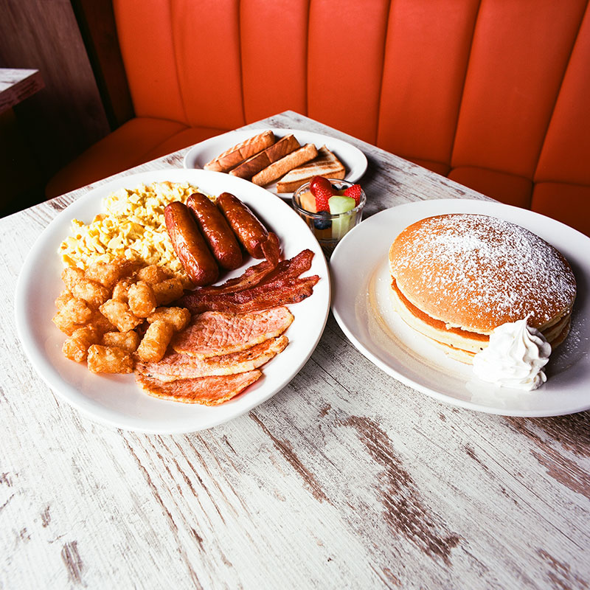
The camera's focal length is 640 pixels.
Compute the depth of point (316, 391) in camera coordinates. Answer in a sentence.
=> From where the picture was taken, point (316, 391) is about 54.0 cm away.
Work out whether the scrambled egg located at (129, 229) or the sliced ham located at (213, 363) is the more distant one. Answer in a sentence.
=> In this photo, of the scrambled egg located at (129, 229) and the sliced ham located at (213, 363), the more distant one is the scrambled egg.
Please report the distance between the lens and the white oval plate located at (124, 389). Answer in a sentence.
=> Looking through the camera, the white oval plate located at (124, 389) is about 51.5 cm away.
Estimate the extra distance from the camera to the grilled sausage located at (190, 244) compared with point (340, 447). Answer in a sentence.
=> The offset in depth of the grilled sausage located at (190, 244) relative to point (340, 447) is 12.1 cm.
